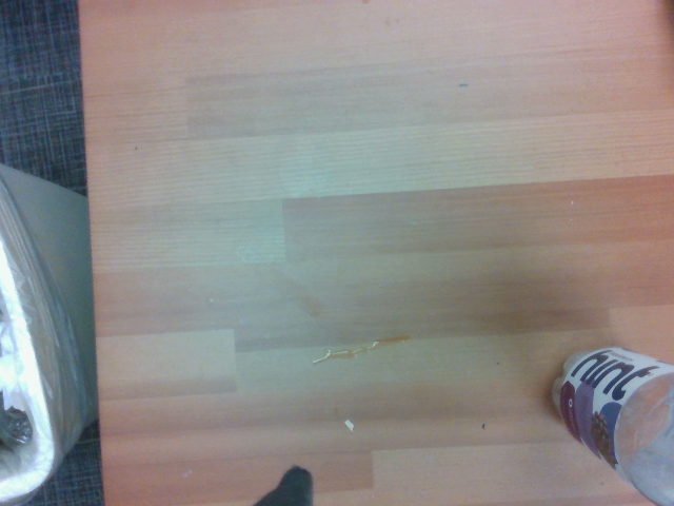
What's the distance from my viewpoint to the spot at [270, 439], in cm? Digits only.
43.0
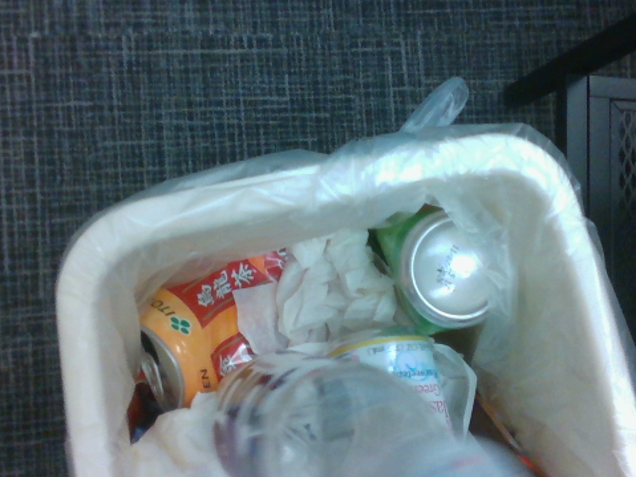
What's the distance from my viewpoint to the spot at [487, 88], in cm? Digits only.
57.7
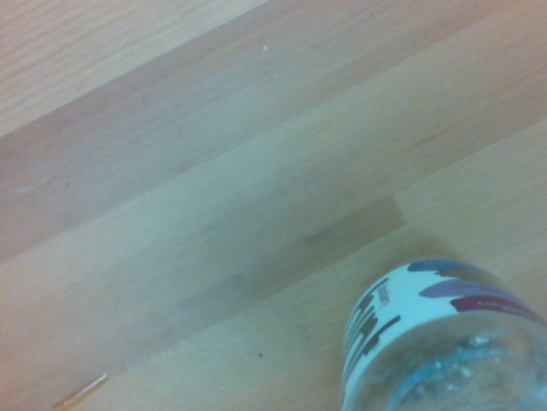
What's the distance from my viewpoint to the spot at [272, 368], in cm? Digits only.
29.6
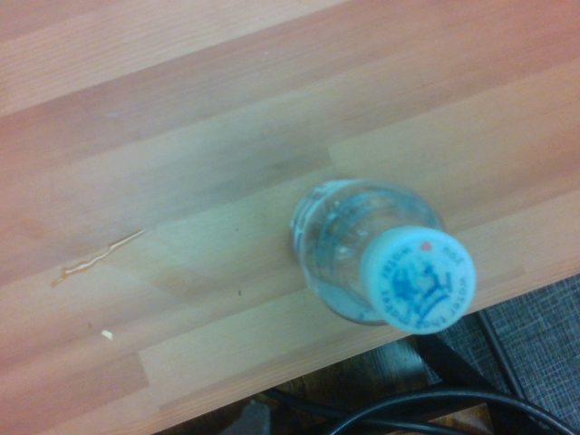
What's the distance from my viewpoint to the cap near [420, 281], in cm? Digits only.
17.0
